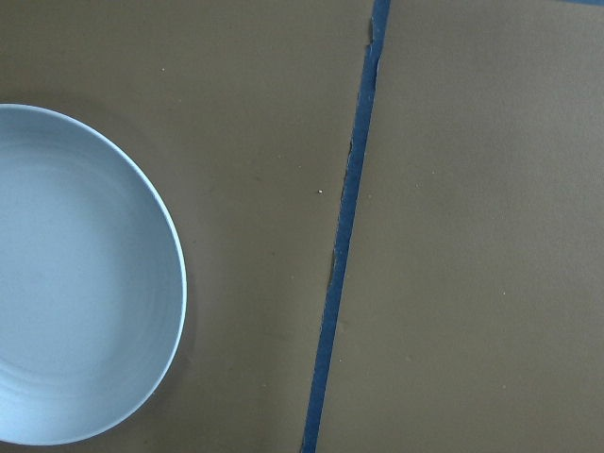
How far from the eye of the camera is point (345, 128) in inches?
10.98

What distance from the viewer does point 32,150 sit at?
0.28 m

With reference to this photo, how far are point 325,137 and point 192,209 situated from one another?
10.0 centimetres

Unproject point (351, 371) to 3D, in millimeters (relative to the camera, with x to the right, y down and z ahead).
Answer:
(34, 100, 298)

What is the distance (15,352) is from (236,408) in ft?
0.53

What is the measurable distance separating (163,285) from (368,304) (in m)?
0.14

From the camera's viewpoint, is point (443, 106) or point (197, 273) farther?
point (197, 273)

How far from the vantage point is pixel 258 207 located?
11.41 inches

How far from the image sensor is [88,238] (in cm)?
29.5

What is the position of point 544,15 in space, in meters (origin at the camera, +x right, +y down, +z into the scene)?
(0.146, -0.126, 0.261)

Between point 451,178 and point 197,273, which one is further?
point 197,273

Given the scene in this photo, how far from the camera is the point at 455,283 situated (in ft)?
0.94

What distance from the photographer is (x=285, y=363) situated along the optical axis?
0.988 ft

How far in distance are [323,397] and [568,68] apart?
0.865 feet

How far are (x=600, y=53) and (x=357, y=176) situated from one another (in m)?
0.16

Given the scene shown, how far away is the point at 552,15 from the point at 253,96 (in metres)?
0.19

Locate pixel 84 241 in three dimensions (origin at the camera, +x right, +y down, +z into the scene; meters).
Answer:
(-0.148, 0.011, 0.295)

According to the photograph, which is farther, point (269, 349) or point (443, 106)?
point (269, 349)

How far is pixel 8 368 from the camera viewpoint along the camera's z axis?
0.30 m

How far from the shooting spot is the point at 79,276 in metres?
0.30

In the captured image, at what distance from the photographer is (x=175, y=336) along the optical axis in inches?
11.32
